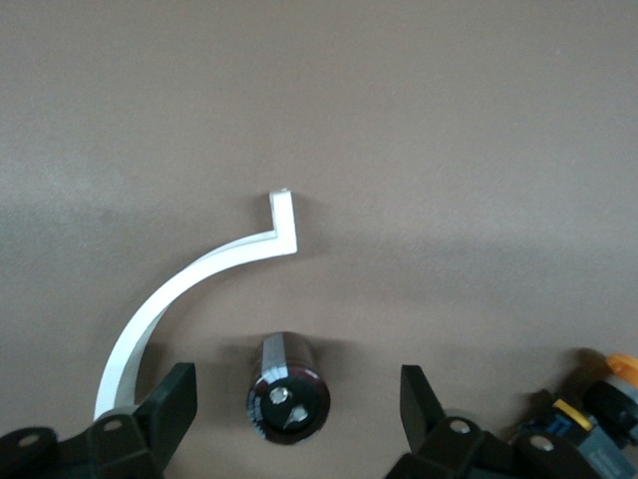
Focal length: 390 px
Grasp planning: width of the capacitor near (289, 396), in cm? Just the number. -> 2.8
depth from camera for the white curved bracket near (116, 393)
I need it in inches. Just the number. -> 5.9
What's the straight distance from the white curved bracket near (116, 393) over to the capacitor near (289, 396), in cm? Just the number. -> 7.0
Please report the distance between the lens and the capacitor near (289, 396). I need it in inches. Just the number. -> 5.3
